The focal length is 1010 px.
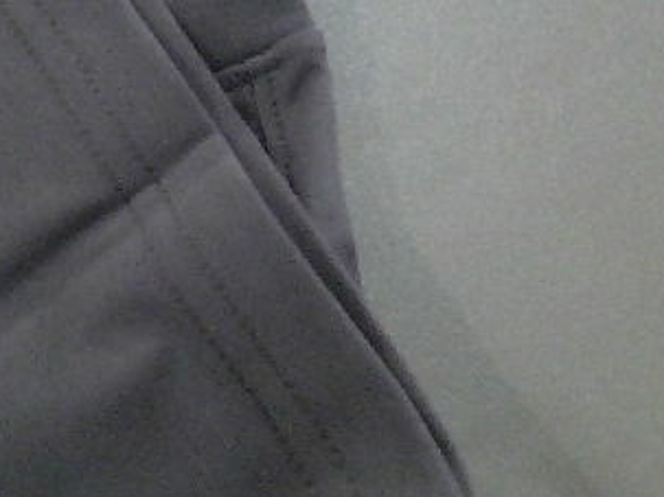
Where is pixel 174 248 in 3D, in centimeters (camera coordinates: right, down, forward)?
(-2.8, 0.0, 17.6)

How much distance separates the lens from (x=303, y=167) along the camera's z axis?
18.2 cm

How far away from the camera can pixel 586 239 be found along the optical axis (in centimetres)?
18.0

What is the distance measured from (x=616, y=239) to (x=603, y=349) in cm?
1.9

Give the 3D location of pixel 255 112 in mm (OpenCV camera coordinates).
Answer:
(-14, -25, 185)

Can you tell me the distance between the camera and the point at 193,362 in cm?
16.9

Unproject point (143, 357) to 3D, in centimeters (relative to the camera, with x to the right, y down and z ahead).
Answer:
(-3.2, 1.9, 17.0)

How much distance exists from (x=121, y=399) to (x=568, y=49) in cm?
10.2

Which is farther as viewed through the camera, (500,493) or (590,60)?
(590,60)

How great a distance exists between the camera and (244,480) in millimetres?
163

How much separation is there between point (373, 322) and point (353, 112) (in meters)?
0.041

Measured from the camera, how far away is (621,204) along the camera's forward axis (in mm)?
182

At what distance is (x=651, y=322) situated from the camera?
176 mm

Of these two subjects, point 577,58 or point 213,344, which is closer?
point 213,344

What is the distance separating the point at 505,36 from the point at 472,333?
56 mm

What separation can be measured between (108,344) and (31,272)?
19 mm

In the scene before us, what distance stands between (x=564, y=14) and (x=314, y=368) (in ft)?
0.267

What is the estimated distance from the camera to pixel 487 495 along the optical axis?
0.167 m

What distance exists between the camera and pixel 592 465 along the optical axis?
0.169 metres

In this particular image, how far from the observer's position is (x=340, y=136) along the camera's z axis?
18.4 centimetres
